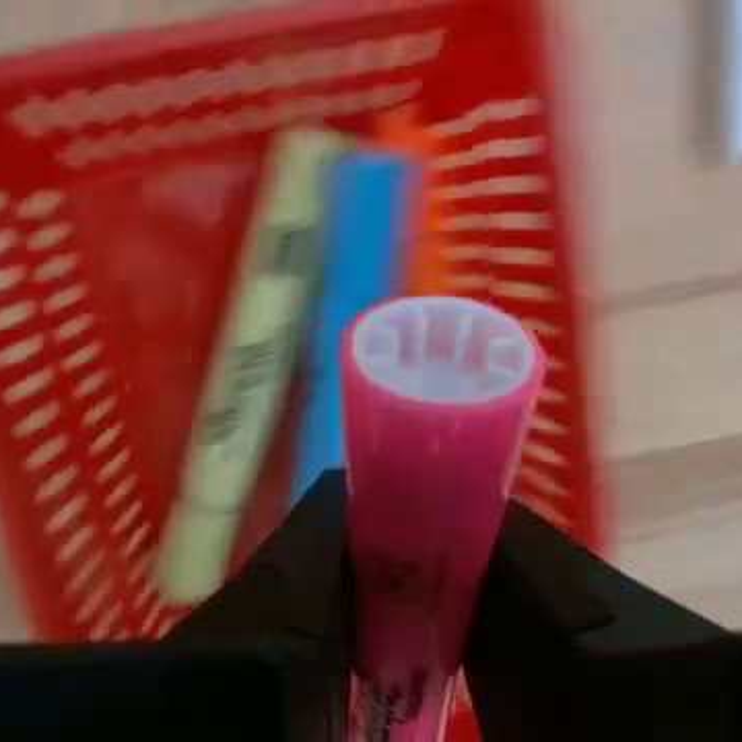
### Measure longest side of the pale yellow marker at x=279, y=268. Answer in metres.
0.133m

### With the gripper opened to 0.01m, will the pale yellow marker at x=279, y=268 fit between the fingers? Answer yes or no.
No

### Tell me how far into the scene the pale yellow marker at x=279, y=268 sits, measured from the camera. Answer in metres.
0.170m

